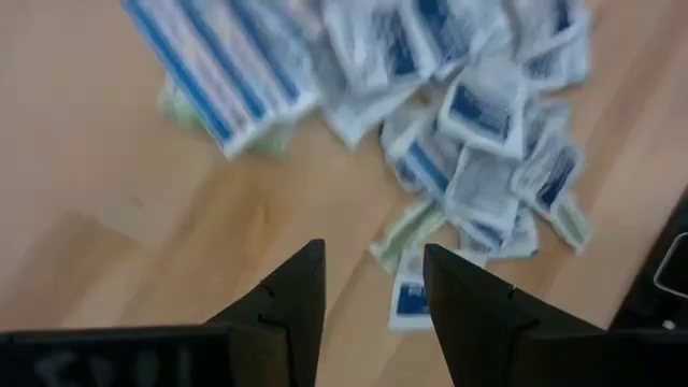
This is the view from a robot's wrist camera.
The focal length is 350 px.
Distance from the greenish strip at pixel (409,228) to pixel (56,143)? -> 167 millimeters
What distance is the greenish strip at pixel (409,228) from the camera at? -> 190 millimeters
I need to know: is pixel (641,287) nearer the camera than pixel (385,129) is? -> No
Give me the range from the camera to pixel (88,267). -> 153 millimeters
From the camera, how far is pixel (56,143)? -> 144 millimeters
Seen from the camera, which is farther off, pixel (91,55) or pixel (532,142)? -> Pixel (532,142)
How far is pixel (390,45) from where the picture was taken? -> 168 millimeters
